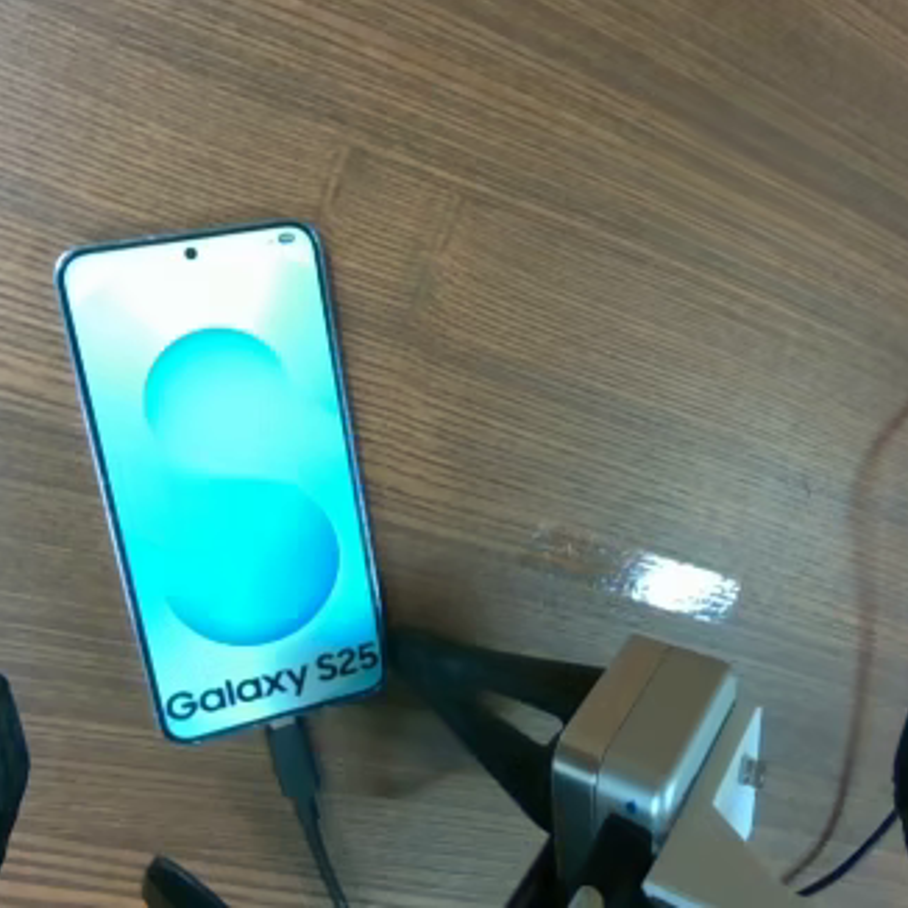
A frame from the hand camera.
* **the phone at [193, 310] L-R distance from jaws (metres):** left 0.077
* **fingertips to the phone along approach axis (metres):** 0.162
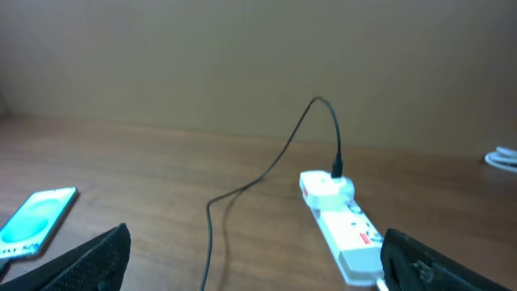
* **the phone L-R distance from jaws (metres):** left 0.310
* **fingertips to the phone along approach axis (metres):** 0.207
